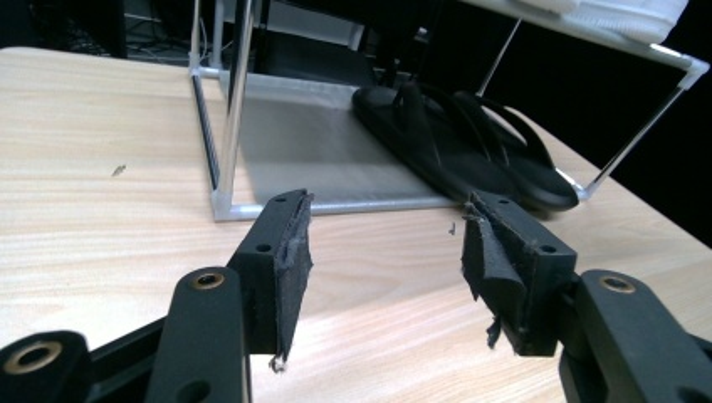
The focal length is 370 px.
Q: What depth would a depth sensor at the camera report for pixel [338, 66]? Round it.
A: 126 centimeters
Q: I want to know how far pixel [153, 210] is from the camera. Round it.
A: 27 centimeters
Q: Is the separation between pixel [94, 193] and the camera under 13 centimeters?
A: no
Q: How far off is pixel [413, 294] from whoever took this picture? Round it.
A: 27 centimeters
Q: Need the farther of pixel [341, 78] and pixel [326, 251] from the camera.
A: pixel [341, 78]
